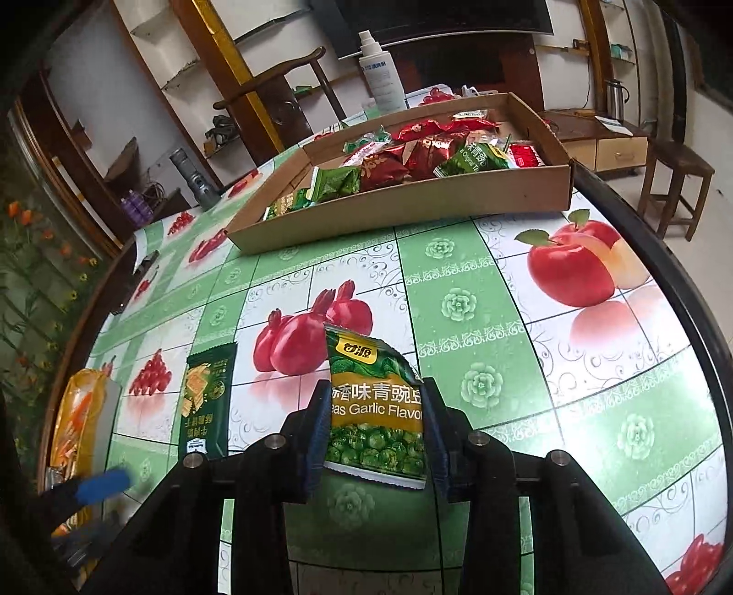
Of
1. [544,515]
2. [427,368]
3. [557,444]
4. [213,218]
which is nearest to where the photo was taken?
[544,515]

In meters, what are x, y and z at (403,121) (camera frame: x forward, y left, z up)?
(0.287, -0.037, 0.240)

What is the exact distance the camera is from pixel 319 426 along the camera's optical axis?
8.9 cm

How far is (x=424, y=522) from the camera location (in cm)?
9.1

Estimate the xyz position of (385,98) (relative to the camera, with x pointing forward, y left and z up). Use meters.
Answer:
(0.311, -0.016, 0.306)

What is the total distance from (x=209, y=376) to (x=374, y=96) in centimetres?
40.4

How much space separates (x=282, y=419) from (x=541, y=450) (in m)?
0.130

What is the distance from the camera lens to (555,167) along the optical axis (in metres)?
0.125

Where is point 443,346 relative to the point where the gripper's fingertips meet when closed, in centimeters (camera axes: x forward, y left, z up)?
(0.9, -3.4, 2.1)

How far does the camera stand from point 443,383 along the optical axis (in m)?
0.126

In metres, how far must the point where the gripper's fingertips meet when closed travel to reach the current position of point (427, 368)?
0.028

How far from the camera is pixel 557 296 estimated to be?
129mm

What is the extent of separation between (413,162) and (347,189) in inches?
2.43

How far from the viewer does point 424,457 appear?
0.101 metres

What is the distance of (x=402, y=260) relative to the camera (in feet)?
0.601

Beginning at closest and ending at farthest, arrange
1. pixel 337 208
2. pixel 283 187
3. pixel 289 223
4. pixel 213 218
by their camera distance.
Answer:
pixel 337 208, pixel 289 223, pixel 283 187, pixel 213 218

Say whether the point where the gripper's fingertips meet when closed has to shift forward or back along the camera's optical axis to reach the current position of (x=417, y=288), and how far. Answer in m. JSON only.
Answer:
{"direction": "forward", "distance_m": 0.036}

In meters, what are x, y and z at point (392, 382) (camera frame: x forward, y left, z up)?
(0.109, -0.007, -0.026)

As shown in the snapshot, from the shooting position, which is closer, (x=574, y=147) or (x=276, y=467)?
(x=276, y=467)

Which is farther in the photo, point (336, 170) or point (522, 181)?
point (336, 170)

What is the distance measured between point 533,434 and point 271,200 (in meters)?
0.329

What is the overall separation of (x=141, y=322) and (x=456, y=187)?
16.33 inches

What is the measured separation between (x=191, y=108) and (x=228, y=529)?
5.650ft

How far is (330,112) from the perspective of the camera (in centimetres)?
118.8

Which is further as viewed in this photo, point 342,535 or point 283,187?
point 283,187

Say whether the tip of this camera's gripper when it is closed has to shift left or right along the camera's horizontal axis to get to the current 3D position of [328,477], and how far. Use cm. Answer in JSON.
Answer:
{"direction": "left", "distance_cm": 2.2}

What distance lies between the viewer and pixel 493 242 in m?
0.166
